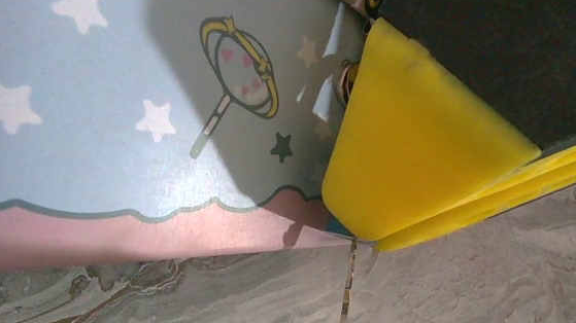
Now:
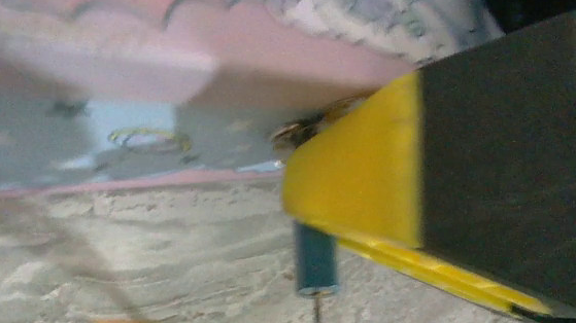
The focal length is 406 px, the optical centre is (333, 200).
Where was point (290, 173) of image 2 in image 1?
moved
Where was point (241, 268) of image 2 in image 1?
out of view
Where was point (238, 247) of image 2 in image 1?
out of view
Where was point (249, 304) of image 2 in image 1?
out of view
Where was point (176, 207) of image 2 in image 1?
out of view
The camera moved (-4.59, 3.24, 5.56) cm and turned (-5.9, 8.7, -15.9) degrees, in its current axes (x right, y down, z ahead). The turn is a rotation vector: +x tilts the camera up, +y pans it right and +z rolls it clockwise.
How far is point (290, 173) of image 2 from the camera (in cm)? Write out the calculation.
In image 1: it moved, so can't triangulate
Depth by eye: about 10.4 cm
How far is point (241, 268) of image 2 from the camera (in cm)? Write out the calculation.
In image 1: out of view, so can't triangulate
Depth by eye: about 13.8 cm
